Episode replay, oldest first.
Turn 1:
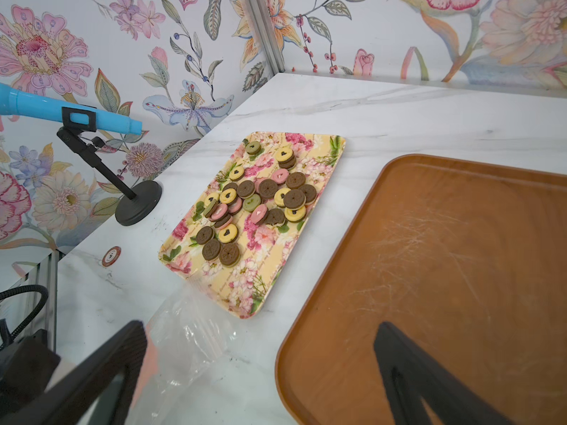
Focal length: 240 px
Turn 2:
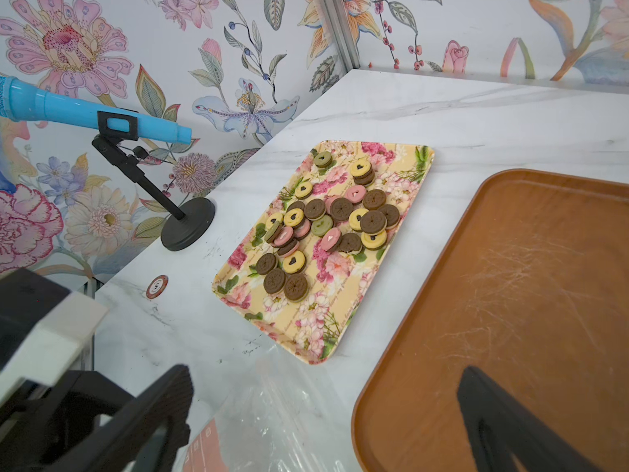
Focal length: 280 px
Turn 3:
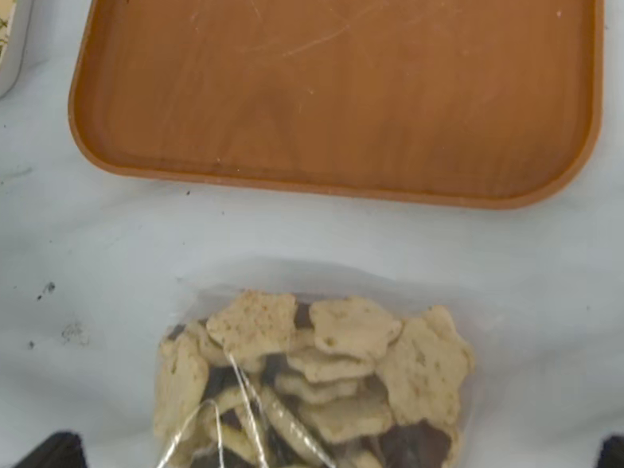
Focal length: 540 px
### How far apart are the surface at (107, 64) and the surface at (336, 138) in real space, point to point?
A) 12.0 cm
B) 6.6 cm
A

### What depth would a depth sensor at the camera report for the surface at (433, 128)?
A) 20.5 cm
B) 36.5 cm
A

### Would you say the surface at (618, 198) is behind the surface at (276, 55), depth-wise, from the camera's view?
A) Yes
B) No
B

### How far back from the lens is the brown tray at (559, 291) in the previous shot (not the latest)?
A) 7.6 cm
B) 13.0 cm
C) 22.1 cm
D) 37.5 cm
C

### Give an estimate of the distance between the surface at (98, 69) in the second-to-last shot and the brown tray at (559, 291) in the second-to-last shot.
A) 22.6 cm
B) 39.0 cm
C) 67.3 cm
C

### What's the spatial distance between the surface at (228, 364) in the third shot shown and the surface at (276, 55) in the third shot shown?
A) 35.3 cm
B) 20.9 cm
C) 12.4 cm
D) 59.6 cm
C

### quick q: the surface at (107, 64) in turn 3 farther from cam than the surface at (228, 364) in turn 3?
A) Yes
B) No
A

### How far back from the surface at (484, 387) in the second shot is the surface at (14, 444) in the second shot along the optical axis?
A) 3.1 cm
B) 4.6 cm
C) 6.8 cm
C

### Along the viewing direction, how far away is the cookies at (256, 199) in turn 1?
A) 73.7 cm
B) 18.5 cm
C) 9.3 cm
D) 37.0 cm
D

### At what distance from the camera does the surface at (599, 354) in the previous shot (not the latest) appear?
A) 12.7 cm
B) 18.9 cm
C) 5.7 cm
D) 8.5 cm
B

